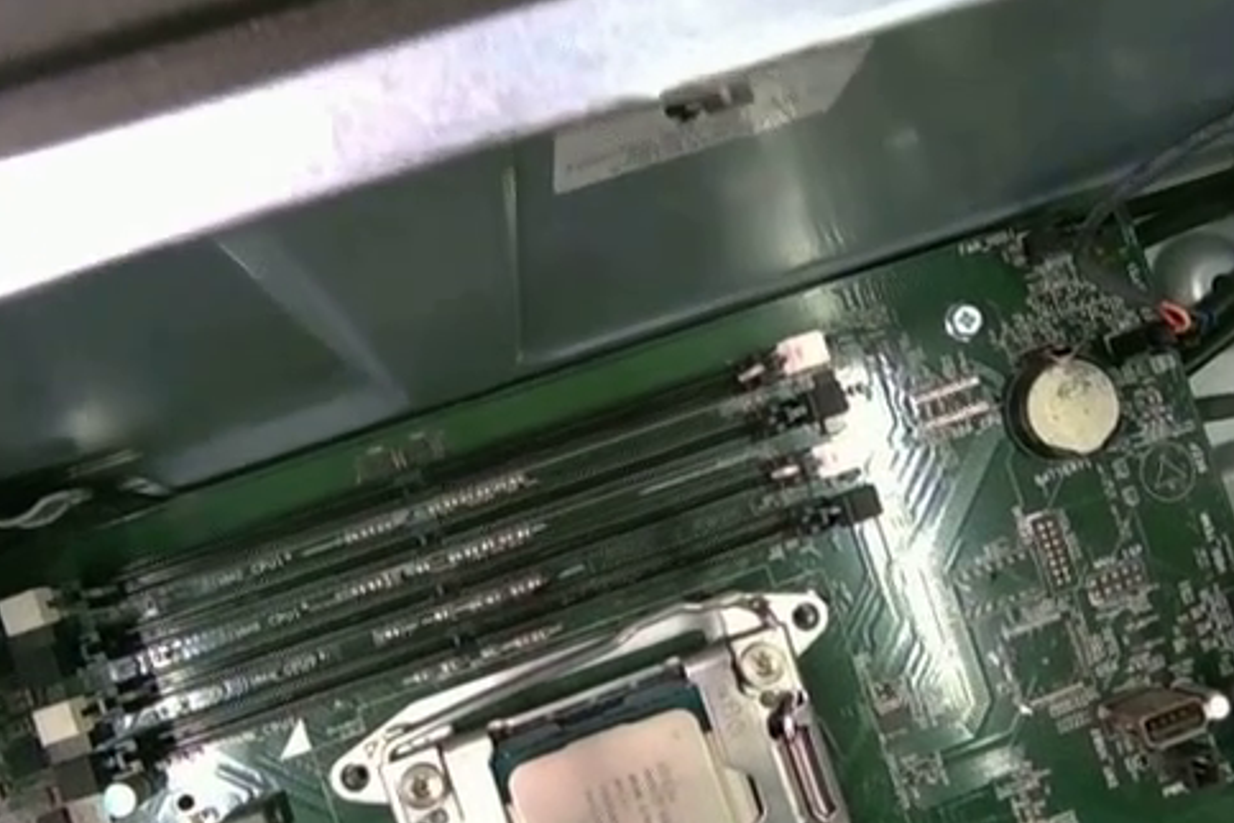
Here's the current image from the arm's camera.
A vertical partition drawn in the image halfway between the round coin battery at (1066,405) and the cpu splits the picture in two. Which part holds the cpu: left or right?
Left.
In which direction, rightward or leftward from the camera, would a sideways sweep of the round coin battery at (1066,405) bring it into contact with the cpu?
Leftward.
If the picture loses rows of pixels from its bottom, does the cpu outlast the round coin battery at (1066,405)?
No.
